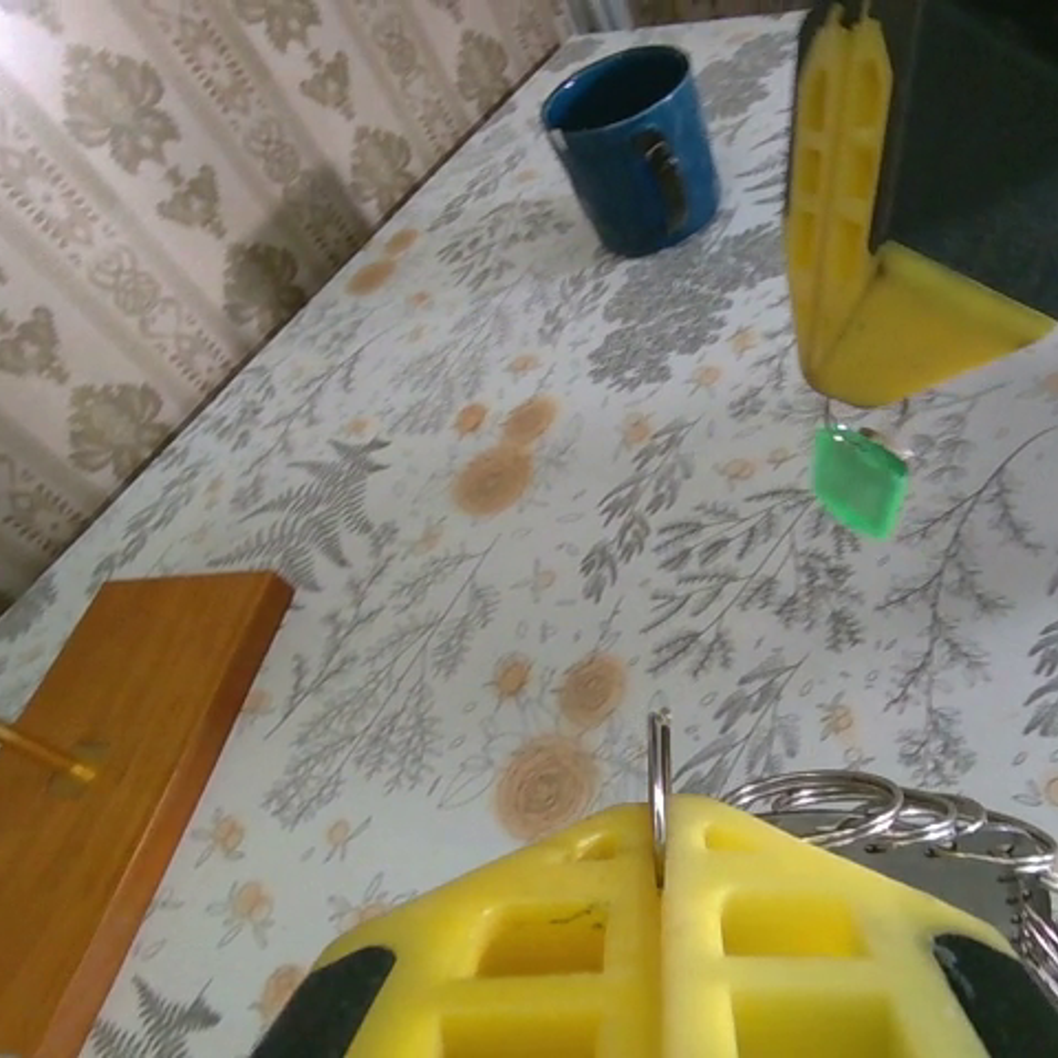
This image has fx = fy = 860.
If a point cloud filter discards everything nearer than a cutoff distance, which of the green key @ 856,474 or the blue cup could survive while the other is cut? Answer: the blue cup
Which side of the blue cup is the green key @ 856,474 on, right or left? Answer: right
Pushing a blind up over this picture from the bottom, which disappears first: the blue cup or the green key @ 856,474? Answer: the green key
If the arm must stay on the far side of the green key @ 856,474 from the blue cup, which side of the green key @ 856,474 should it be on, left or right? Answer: right
